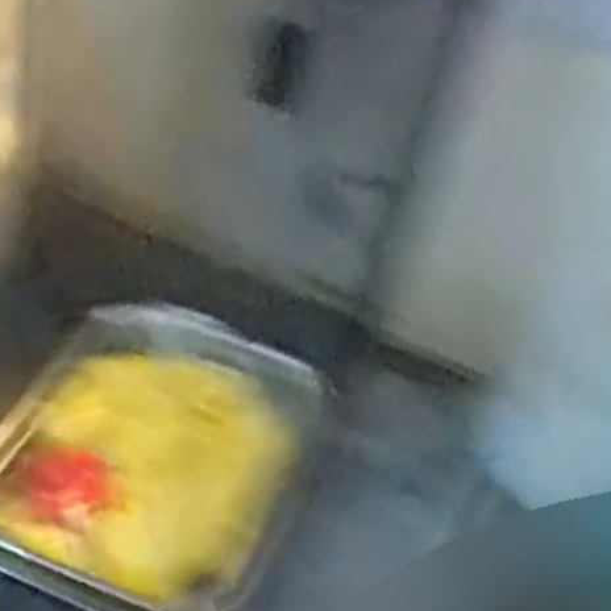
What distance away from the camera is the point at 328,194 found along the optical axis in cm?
97.1

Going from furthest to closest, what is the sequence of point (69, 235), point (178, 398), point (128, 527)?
point (69, 235) > point (178, 398) > point (128, 527)

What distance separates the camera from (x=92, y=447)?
71.6 centimetres

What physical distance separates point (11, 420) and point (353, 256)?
0.42m

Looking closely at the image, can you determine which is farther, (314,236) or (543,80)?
(314,236)

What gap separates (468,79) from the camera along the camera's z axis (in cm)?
87.7

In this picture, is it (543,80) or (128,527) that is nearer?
(128,527)

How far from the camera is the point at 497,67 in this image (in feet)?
2.83

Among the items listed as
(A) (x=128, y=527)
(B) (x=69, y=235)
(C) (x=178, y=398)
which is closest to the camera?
(A) (x=128, y=527)

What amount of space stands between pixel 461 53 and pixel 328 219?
0.20 m

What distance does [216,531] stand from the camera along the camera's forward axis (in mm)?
678

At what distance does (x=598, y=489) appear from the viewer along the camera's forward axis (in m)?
0.81

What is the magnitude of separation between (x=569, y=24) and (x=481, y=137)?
11.5cm

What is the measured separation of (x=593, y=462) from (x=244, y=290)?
383mm

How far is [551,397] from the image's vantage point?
867mm

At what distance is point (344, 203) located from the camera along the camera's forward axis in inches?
38.17

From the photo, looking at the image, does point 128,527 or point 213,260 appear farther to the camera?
point 213,260

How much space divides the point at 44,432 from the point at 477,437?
405 mm

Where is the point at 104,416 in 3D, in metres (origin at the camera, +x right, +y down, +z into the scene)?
(-0.163, 0.089, 0.736)

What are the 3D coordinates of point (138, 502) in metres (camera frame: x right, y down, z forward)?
(-0.129, 0.152, 0.696)

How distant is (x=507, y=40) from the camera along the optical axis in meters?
0.84

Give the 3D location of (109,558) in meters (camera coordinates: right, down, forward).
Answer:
(-0.142, 0.185, 0.648)
